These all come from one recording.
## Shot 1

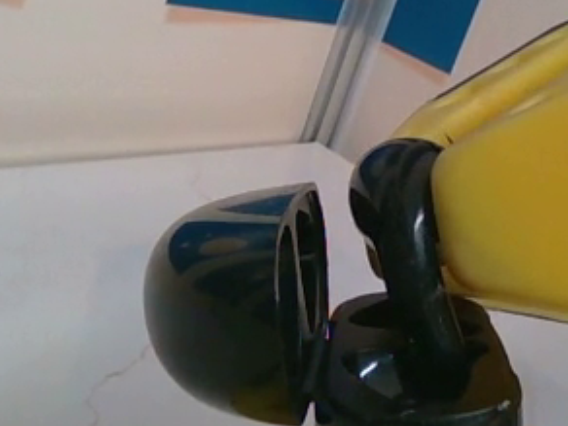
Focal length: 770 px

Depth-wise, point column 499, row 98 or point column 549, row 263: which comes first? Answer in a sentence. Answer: The closer one is point column 549, row 263.
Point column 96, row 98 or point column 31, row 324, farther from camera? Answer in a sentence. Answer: Point column 96, row 98 is more distant.
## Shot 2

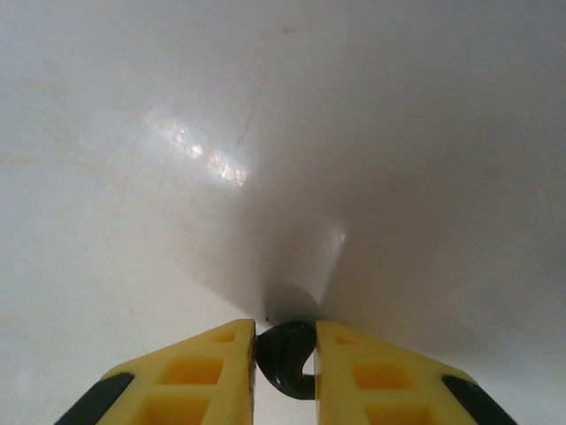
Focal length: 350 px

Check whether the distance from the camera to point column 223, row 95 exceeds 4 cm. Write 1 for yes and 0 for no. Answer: 1
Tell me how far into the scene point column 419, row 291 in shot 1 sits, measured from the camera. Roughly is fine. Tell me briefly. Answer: Roughly 8 cm from the viewpoint.
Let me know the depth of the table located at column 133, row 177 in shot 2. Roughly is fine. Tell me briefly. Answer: 8 cm, roughly.
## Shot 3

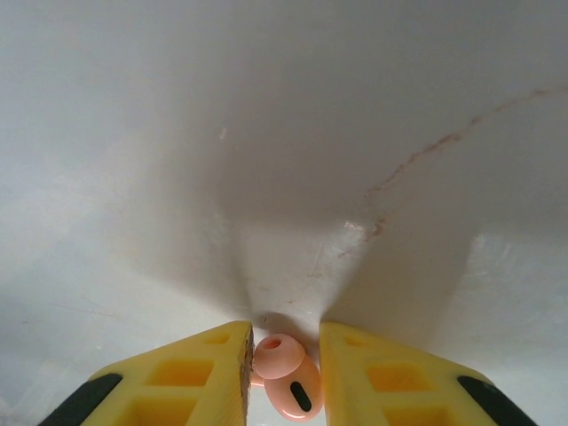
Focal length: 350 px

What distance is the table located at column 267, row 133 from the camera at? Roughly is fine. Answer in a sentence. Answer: I'd estimate 6 cm.
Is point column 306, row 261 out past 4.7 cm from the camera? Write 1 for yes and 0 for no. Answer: 1
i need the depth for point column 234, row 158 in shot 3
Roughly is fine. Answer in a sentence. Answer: That's 7 cm.
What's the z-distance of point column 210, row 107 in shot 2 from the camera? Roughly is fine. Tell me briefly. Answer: Close to 7 cm.
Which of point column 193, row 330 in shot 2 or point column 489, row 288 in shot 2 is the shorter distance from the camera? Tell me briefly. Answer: point column 489, row 288 in shot 2
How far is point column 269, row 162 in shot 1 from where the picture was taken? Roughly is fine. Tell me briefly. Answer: Close to 78 cm.
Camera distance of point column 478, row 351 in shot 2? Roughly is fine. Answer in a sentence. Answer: The depth is 8 cm.
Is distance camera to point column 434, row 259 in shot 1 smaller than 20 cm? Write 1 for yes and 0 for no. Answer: 1
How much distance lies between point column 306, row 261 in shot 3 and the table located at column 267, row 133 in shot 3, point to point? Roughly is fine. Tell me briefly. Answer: Best guess: 3 cm.
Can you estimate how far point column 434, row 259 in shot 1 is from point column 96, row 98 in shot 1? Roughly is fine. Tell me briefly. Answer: Around 63 cm, point to point.
